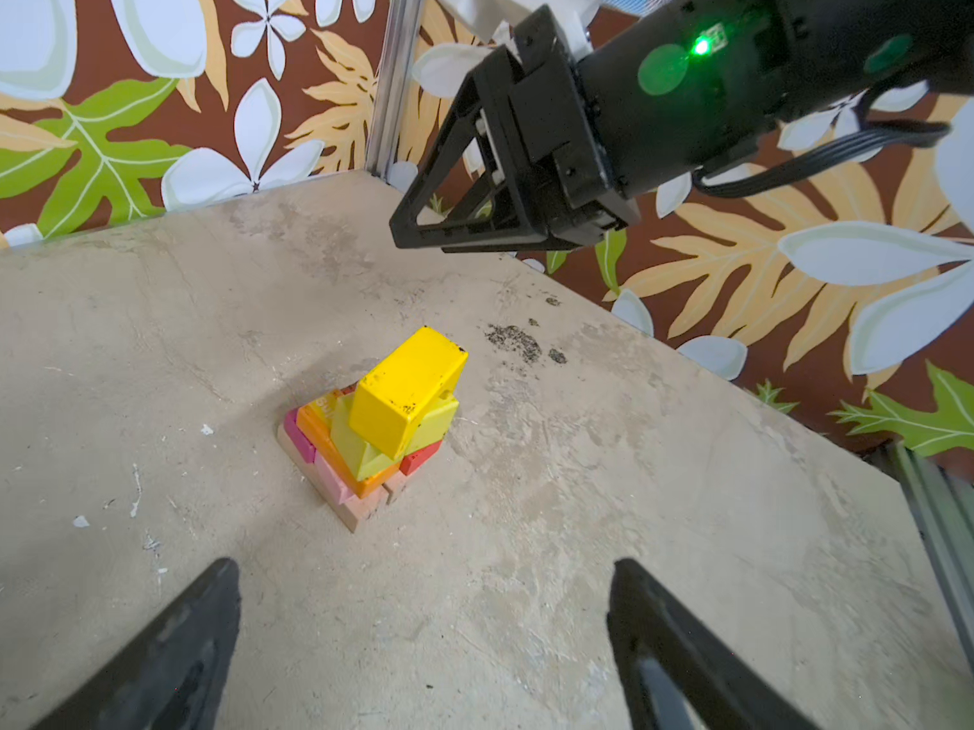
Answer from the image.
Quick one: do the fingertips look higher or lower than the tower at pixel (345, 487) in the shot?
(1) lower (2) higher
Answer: 1
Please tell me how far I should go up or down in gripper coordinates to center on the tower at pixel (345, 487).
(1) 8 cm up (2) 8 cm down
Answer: 2
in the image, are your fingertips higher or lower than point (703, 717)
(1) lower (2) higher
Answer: 2
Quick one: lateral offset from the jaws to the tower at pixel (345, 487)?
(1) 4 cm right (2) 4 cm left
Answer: 2
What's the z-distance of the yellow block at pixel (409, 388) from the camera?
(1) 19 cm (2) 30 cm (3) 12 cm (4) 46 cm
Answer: 1
